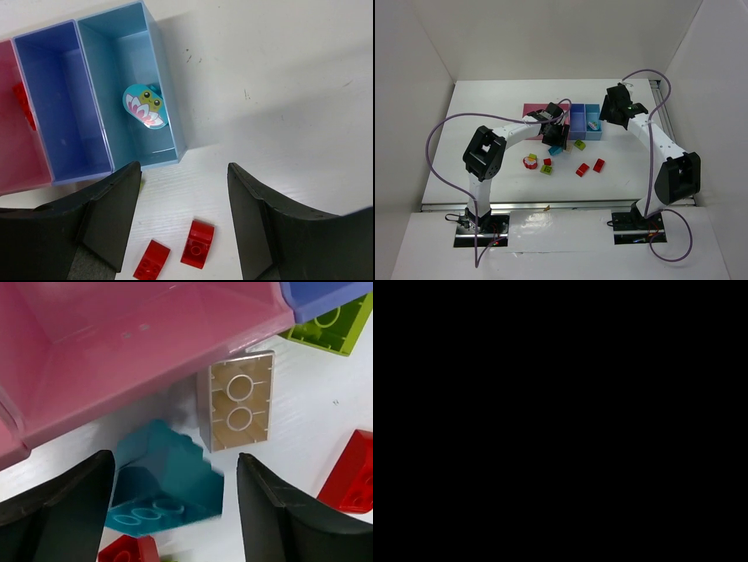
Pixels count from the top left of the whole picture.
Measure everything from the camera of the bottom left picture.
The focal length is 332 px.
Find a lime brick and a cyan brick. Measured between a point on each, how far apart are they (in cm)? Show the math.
Lime brick: at (332, 322), depth ≈ 14.7 cm
Cyan brick: at (163, 487), depth ≈ 12.7 cm
Difference across the image ≈ 10.2 cm
Depth difference = 14.7 - 12.7 = 2.0 cm
Straight-line distance = sqrt(difference across the image^2 + depth difference^2) = sqrt(10.2^2 + 2.0^2) = 10.4 cm
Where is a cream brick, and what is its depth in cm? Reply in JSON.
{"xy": [237, 400], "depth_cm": 15.4}
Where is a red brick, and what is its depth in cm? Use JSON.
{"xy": [359, 470], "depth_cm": 20.7}
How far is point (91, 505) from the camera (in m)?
0.116
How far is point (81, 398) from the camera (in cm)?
8.4
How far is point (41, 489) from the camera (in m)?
0.098
